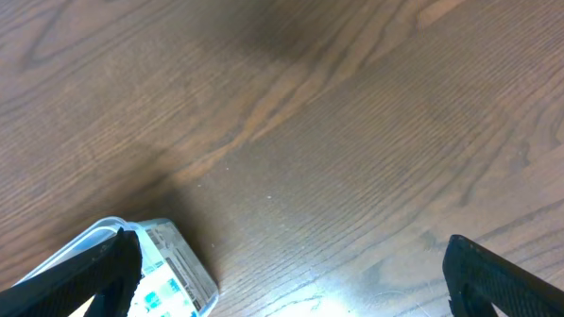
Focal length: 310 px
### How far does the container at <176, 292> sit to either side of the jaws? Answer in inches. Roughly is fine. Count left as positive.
4

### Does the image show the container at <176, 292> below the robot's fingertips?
yes

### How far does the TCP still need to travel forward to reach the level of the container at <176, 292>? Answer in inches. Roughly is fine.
5

